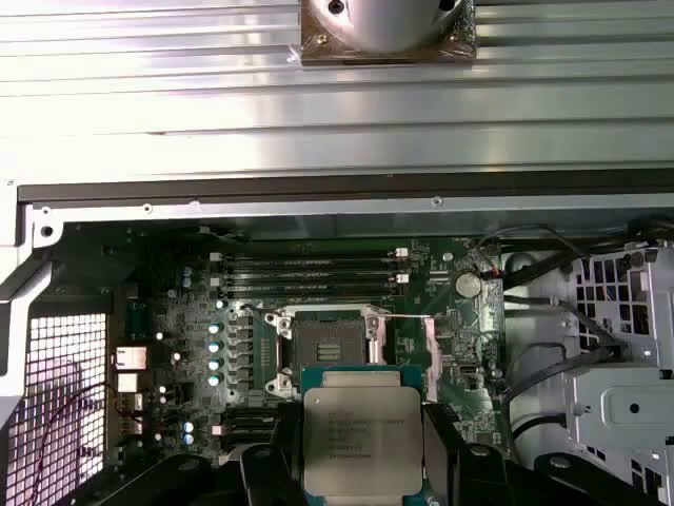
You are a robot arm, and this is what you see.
Q1. Where along the depth axis is the grille seen at 63,381, counting from the camera?
A1. 25.8 cm from the camera.

Q2. Along the viewing direction, how far away is the spot at 500,344?
A2. It's roughly 33.5 cm from the lens.

Q3. How far back from the lens is the spot at 140,451?
A3. 32.5 cm or so.

Q4. If I'm looking through this camera, how far away is the spot at 534,280?
A4. About 35.7 cm from the camera.

